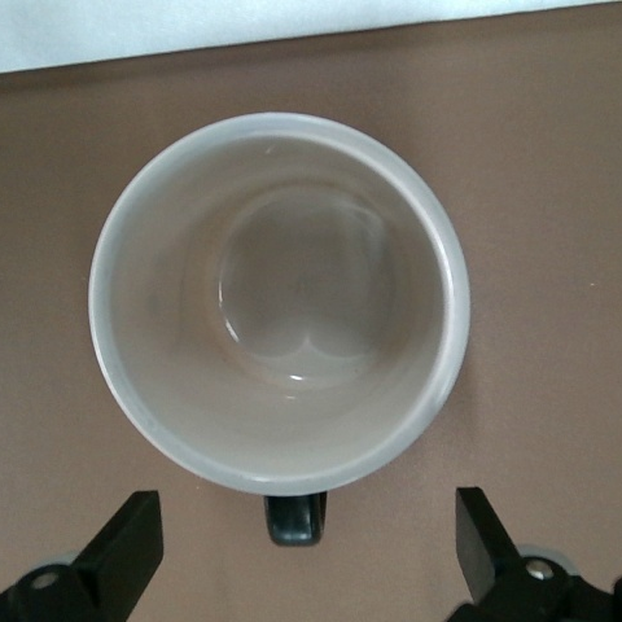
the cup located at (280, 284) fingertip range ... 85 millimeters.
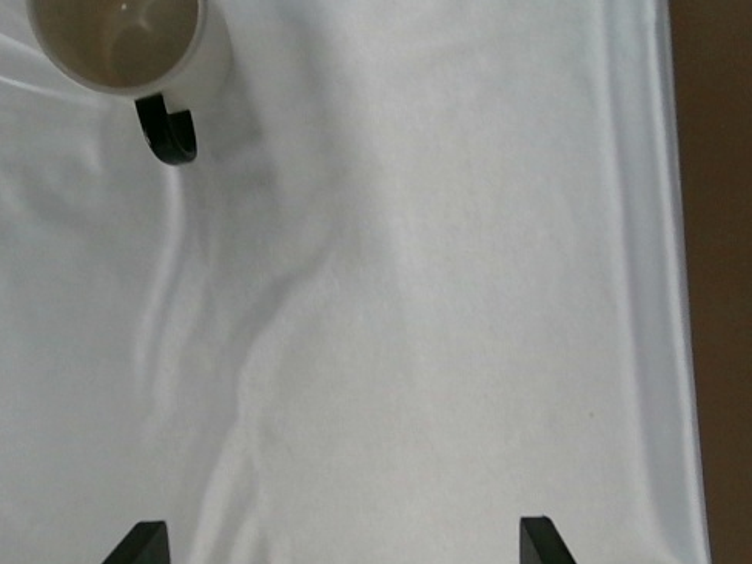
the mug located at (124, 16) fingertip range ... 369 millimeters.
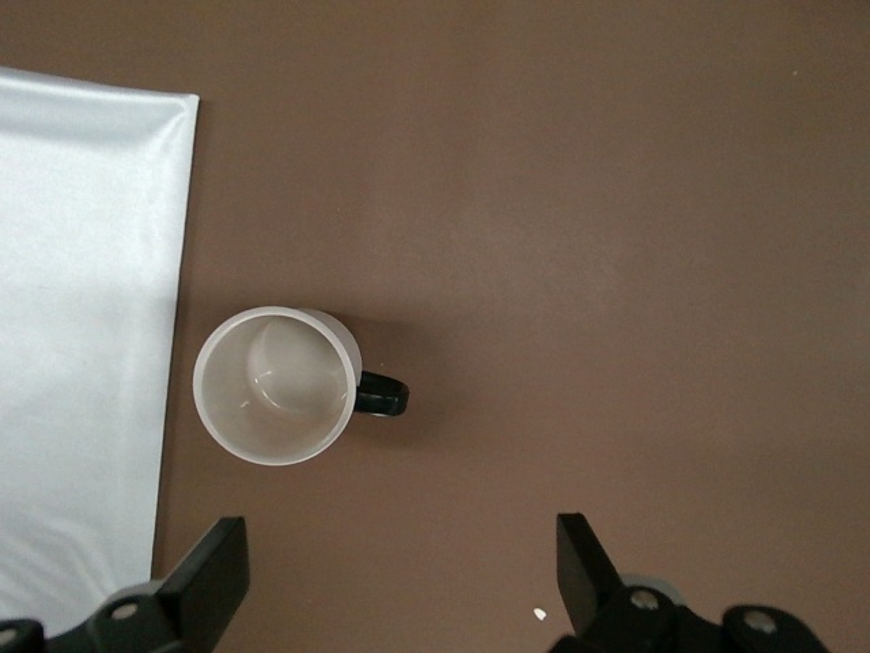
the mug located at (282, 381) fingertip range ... 255 millimeters.
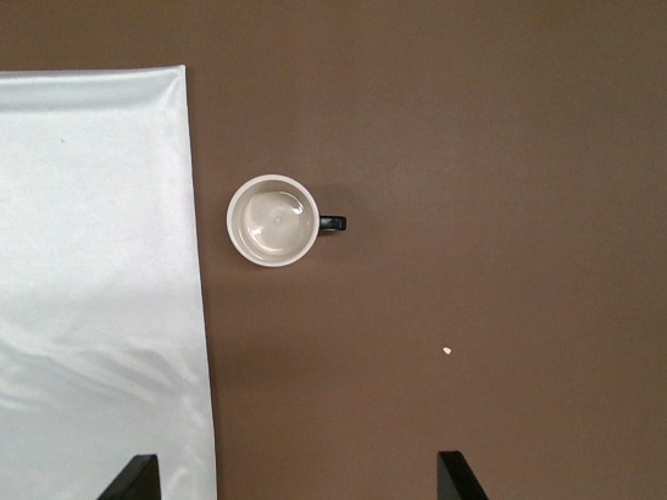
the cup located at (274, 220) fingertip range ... 434 millimeters.
